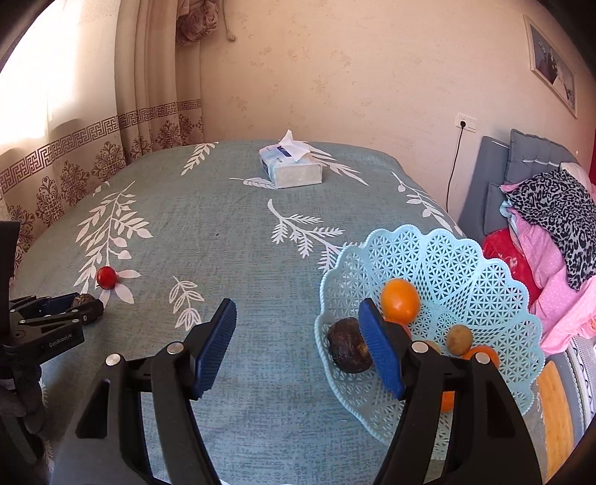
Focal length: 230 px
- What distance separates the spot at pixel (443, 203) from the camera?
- Approx. 1298 mm.
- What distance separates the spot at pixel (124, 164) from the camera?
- Approx. 543 mm.
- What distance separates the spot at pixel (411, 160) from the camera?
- Approx. 1151 mm.
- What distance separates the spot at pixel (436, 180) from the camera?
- Approx. 1210 mm.
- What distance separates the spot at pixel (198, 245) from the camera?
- Approx. 279 mm.
